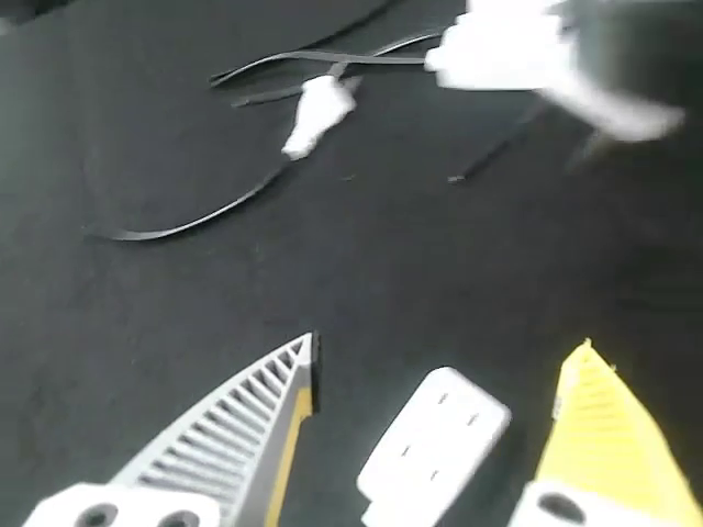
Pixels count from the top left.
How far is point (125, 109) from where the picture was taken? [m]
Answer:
0.290 m
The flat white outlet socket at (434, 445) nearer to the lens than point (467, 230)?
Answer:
Yes
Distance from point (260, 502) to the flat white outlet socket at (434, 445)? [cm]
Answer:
11.7 cm
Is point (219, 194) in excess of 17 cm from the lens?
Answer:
Yes
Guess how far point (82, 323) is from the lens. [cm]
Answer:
24.3 cm
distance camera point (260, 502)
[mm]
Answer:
84 mm
